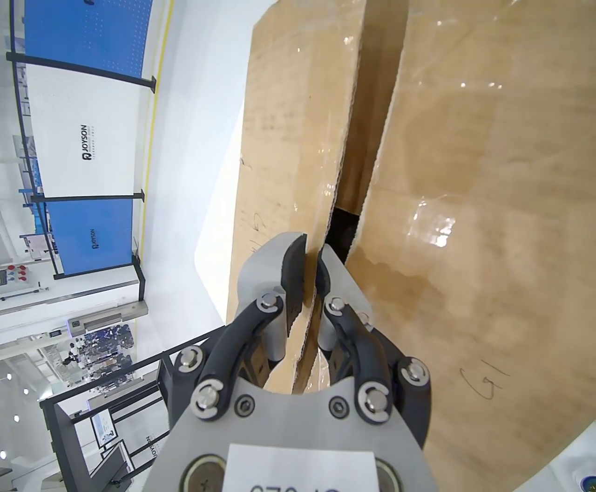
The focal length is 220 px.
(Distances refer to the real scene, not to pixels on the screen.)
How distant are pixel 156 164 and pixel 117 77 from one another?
84.1cm

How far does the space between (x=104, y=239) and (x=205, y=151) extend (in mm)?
2472

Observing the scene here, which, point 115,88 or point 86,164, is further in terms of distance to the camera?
point 86,164

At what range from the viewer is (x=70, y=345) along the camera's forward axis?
349.3cm

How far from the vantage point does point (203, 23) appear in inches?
57.99

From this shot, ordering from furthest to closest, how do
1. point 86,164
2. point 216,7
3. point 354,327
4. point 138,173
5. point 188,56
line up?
1. point 138,173
2. point 86,164
3. point 188,56
4. point 216,7
5. point 354,327

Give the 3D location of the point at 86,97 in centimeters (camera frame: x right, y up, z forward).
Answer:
(-189.2, 142.5, 191.0)

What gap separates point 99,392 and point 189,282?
3.055 m

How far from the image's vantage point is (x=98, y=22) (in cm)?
158.6

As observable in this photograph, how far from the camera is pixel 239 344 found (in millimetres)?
76

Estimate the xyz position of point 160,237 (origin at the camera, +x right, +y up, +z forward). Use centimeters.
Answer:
(-161.6, 15.8, 276.6)

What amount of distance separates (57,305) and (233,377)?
14.473 ft

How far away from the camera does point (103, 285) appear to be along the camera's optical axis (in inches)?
131.74

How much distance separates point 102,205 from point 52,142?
2.906 feet

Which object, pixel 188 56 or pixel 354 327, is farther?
pixel 188 56

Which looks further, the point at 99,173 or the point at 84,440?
the point at 84,440

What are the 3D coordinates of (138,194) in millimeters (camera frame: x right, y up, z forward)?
(-2008, 751, 2907)

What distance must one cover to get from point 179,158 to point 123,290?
269.8 cm

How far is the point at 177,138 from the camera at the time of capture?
79.20 inches

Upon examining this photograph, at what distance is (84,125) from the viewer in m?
2.052

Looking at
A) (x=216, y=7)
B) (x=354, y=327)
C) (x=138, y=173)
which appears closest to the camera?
(x=354, y=327)

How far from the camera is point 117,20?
1.651m

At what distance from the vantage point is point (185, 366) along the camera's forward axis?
0.071 m
